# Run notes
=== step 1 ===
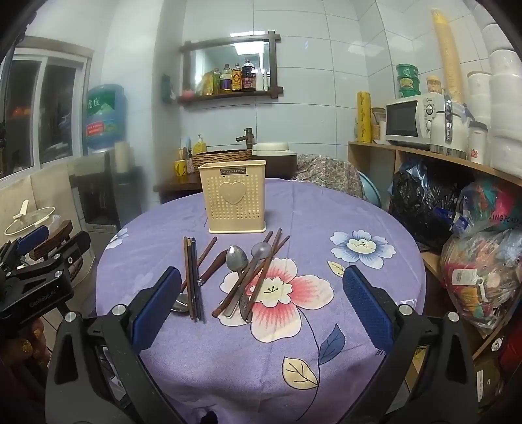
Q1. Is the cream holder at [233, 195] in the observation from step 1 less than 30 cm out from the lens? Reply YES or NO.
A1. NO

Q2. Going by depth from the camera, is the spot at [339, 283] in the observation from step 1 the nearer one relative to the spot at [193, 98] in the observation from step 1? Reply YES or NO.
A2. YES

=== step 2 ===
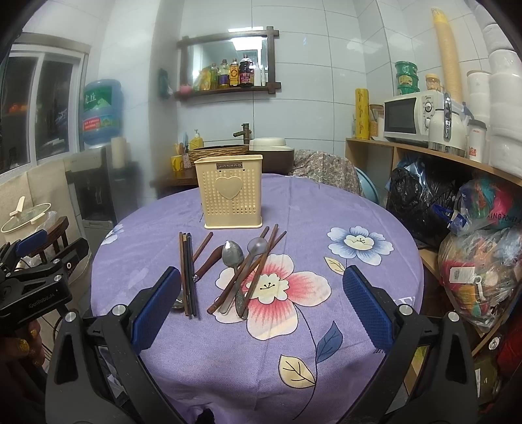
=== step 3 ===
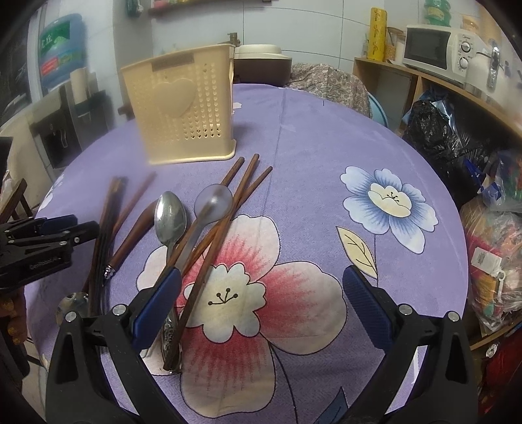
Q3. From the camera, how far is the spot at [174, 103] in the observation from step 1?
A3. 122.4 cm

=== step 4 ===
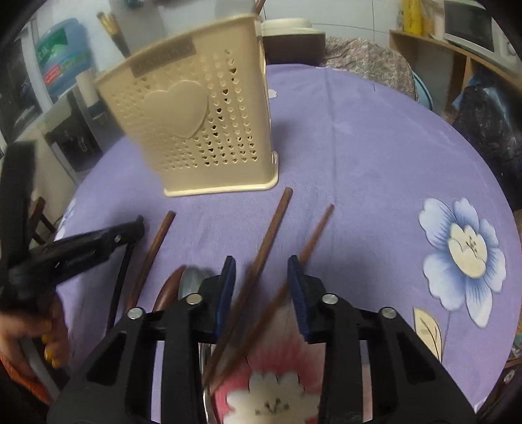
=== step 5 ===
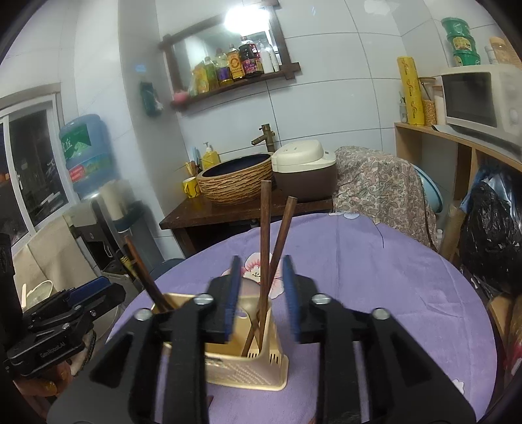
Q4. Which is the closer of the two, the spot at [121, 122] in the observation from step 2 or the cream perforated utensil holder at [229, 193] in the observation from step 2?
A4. The cream perforated utensil holder at [229, 193] in the observation from step 2

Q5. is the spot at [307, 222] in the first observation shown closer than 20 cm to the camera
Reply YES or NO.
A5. NO

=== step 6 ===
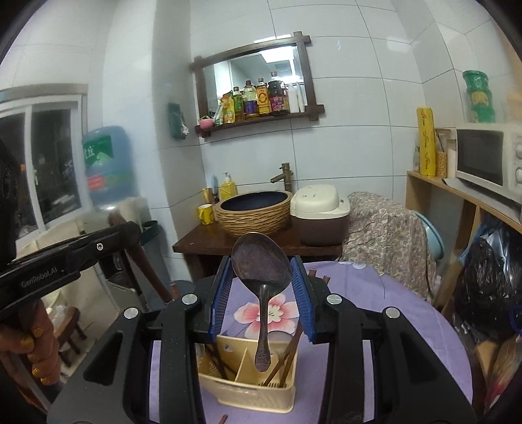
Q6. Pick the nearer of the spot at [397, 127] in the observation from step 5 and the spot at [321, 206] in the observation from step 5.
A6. The spot at [321, 206] in the observation from step 5

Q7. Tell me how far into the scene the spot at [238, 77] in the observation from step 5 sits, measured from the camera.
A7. 87.3 cm

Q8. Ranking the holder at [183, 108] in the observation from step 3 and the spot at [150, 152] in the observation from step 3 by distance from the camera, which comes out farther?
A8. The spot at [150, 152] in the observation from step 3

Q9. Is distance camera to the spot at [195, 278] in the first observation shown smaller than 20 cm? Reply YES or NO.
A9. NO

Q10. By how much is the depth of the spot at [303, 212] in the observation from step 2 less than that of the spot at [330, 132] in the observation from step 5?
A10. 48.5 cm

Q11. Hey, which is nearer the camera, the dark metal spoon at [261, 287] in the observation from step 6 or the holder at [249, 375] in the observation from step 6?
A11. The dark metal spoon

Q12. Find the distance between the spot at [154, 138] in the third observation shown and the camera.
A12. 23.6 cm

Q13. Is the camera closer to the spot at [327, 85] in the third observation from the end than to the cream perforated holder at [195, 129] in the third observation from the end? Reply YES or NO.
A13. NO

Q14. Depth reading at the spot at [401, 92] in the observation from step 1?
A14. 78.0 cm

